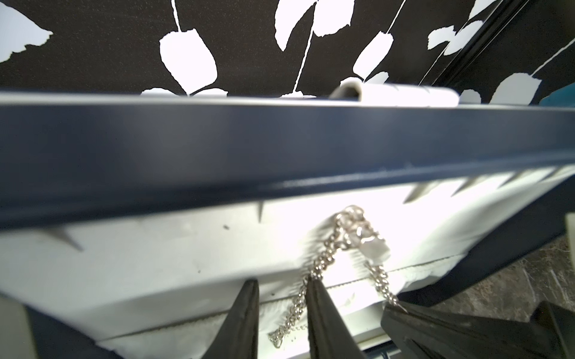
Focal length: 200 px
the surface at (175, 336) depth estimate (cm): 10.6
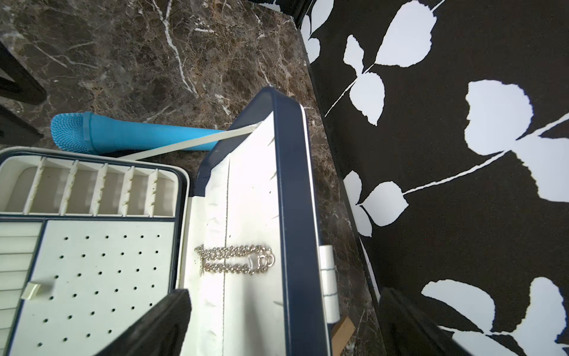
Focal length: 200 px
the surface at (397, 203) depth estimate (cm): 34.3
